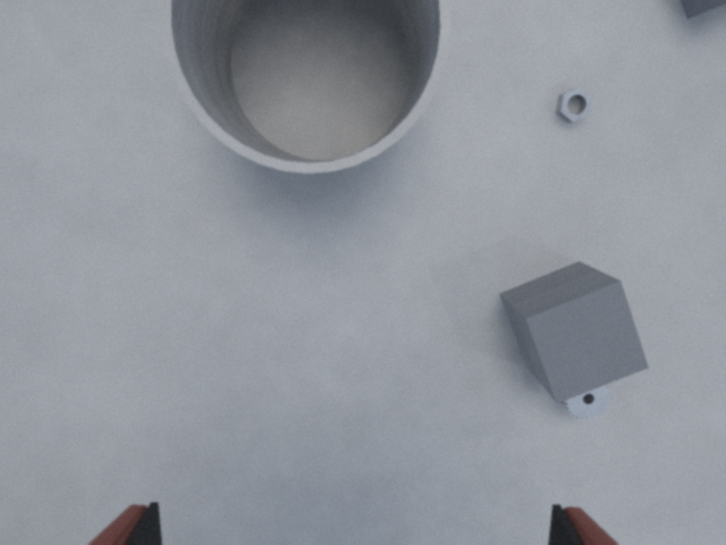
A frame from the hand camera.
Query: Say whether the arm needs to shift left or right to align with the cube at (574, 329).
Result: right
Query: Could you tell me the side and height adjustment to line the gripper up with the nut, in mm?
Result: right 99 and up 98
Query: Which horizontal and vertical shift centers the end effector on pixel (495, 134), in mm?
Result: right 62 and up 86
Query: How far is pixel (668, 436) displaced sideways from the gripper fingers, in mm?
Result: right 159
